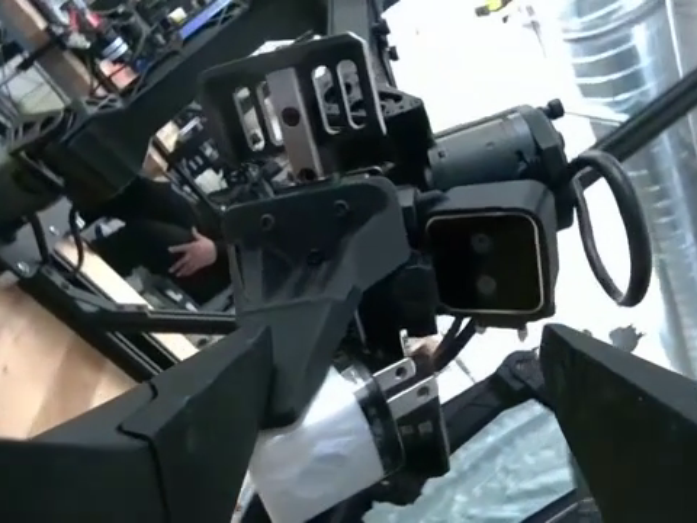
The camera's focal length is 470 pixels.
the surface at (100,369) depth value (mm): 475
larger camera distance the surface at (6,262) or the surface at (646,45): surface at (646,45)
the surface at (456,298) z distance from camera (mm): 190
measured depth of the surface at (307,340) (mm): 111
